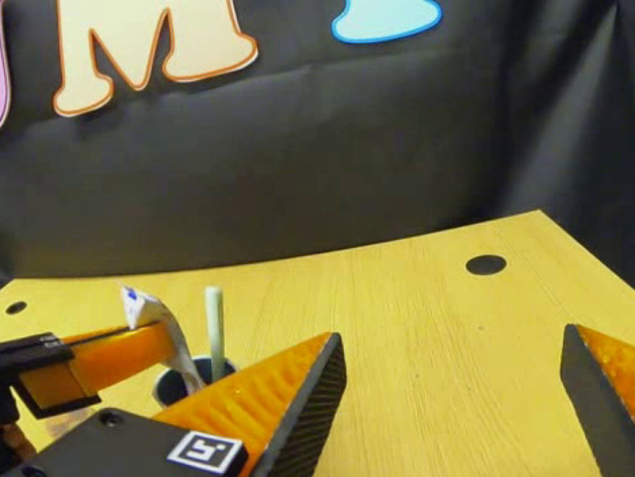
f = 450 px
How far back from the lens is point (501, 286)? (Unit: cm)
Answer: Point (501, 286) sits about 46 cm away.
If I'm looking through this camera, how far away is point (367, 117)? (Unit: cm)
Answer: I'd say 63 cm.
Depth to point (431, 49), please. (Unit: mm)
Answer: 578 mm.
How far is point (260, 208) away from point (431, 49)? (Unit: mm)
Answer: Around 390 mm, point to point.
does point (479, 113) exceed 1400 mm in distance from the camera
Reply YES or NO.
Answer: NO.
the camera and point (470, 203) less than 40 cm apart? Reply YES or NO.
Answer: NO.
